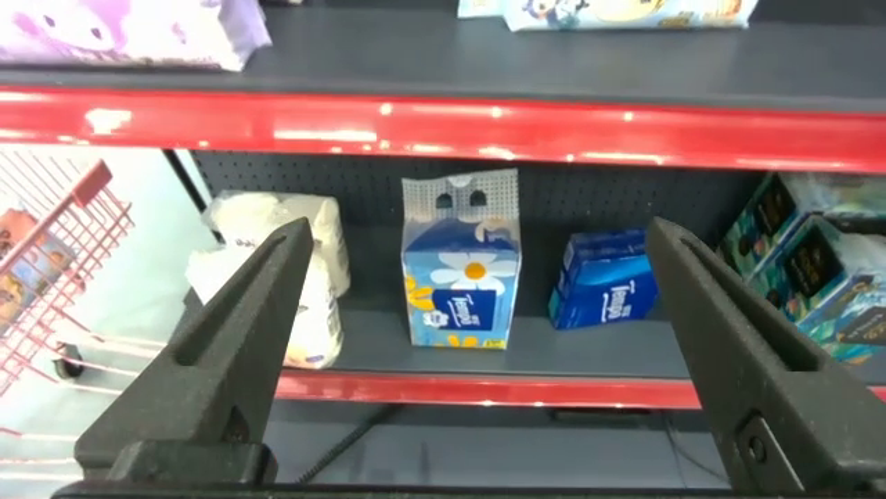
The estimated width of the blue flower-print tissue box at (463, 207) is 0.130 m.
distance from the blue flower-print tissue box at (463, 207) to the flowered tissue pack at (204, 33) is roughly 0.296 m
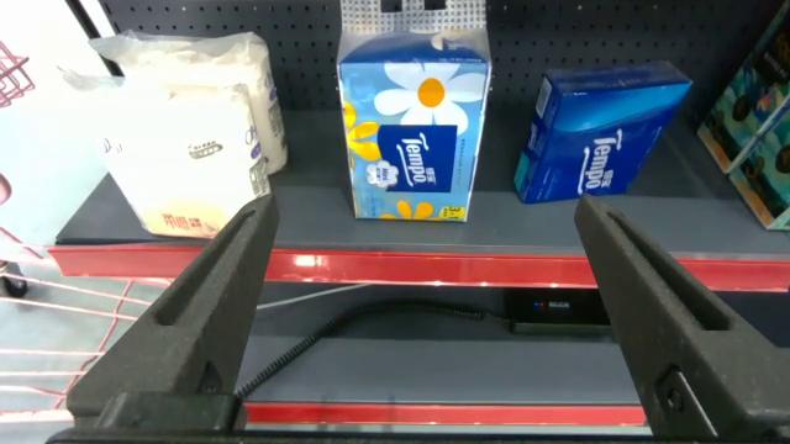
distance from the blue flower-print tissue box at (412, 74) to the blue pack at (605, 109) is roughly 0.208 m
